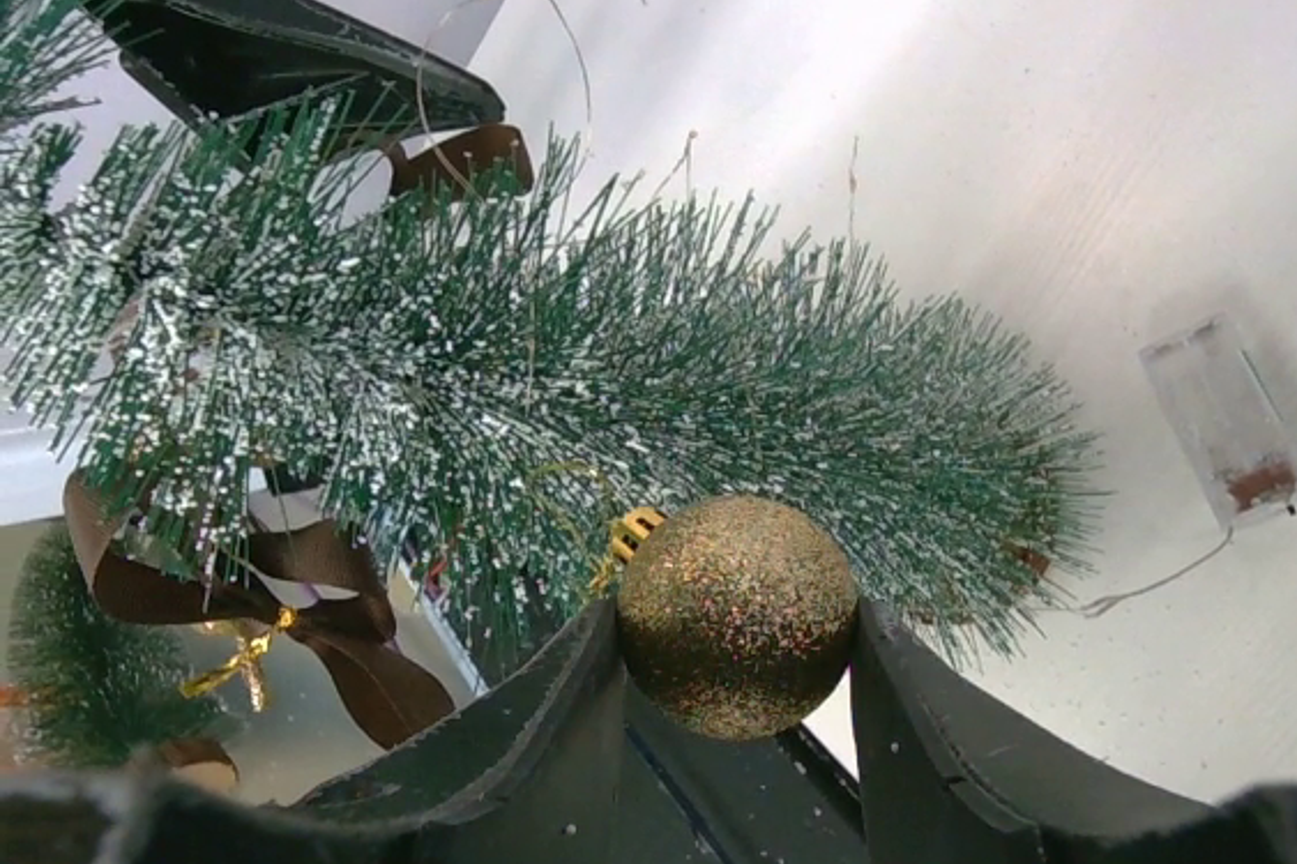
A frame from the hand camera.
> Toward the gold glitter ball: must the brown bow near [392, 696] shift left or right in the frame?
right
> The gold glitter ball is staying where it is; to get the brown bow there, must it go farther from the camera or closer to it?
closer
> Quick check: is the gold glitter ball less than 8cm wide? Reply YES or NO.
YES.
